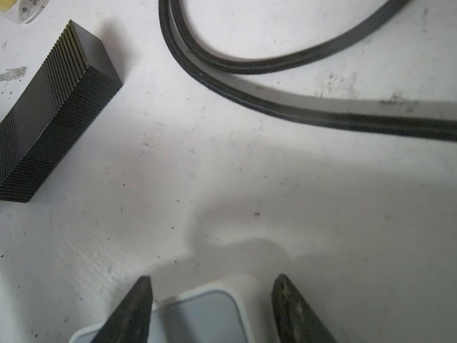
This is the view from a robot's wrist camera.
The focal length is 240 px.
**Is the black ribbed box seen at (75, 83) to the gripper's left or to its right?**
left

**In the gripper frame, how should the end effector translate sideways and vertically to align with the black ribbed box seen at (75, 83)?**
9.5 centimeters to the left, 5.5 centimeters up

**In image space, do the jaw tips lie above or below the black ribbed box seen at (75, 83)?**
below

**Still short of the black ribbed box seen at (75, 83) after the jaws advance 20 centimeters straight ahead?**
nope

